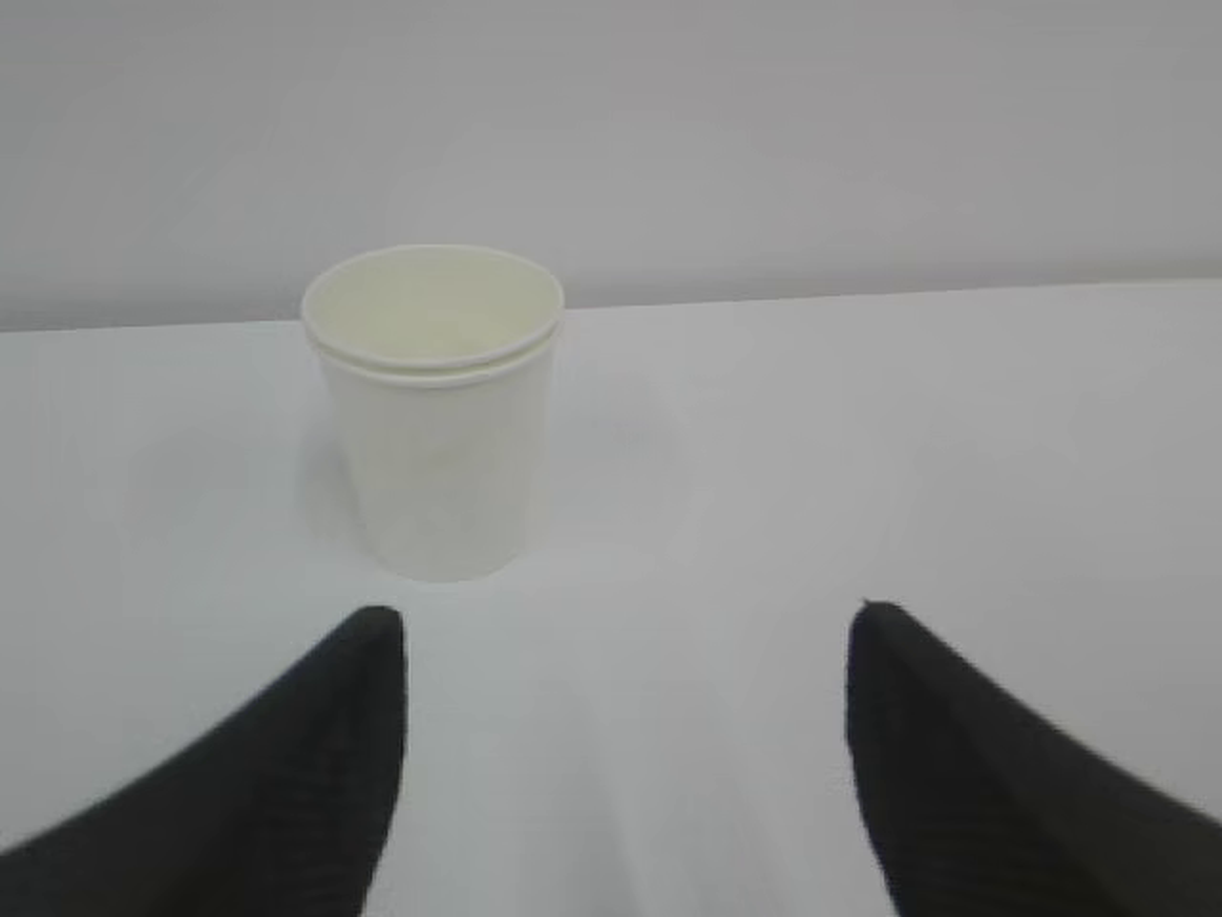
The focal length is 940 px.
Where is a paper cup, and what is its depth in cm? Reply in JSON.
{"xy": [430, 335], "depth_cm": 30.6}
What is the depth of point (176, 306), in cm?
44.5
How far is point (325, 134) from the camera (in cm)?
40.7
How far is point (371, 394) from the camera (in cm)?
24.8
